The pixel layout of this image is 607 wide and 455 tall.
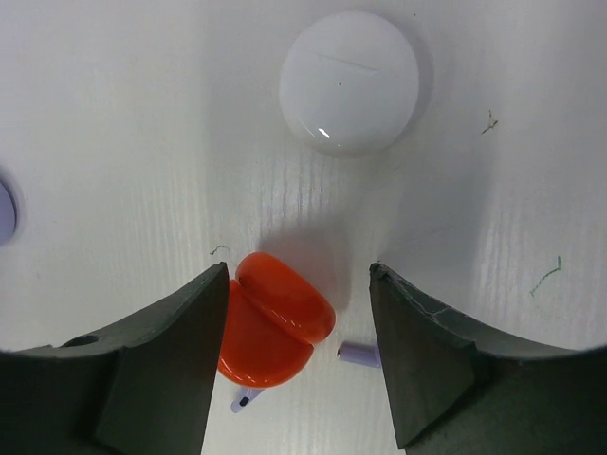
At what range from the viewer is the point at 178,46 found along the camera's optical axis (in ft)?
0.524

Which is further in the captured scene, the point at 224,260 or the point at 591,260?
the point at 224,260

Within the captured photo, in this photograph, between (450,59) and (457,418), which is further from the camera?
(450,59)

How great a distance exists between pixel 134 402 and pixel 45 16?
0.653 feet

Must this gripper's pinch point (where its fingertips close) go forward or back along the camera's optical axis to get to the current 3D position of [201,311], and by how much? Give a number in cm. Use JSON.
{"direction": "back", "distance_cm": 4.3}

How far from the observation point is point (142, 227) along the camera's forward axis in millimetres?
185

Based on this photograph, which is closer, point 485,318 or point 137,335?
point 137,335

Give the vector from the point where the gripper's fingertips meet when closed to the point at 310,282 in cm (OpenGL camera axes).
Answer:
(0.5, -0.7, -1.3)

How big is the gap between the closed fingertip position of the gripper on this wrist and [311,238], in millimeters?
17

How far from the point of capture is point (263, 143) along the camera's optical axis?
15.7 cm

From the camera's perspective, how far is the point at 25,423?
44mm

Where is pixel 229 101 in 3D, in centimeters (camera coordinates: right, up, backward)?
(-3.1, 5.4, -15.8)

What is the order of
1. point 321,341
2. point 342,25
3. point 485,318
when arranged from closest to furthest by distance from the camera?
point 342,25, point 485,318, point 321,341

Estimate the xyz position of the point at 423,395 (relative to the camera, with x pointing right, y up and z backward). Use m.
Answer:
(0.028, -0.038, -0.085)

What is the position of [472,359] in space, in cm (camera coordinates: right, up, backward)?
(2.8, -2.2, -6.0)

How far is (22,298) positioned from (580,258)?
288mm

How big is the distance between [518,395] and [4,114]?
0.841 ft

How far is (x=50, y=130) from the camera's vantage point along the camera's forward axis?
19.1cm

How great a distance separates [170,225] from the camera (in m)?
0.179

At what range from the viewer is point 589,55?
117 mm

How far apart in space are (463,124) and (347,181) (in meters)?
0.047

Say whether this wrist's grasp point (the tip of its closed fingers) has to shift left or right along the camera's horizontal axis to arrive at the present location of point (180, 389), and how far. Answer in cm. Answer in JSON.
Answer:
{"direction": "left", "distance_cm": 2.8}

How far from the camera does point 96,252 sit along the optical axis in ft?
0.649

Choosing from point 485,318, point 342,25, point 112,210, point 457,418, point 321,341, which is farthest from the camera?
point 112,210

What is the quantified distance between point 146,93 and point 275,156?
0.070 metres

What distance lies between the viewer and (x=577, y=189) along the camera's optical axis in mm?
125

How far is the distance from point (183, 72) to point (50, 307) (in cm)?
16.1
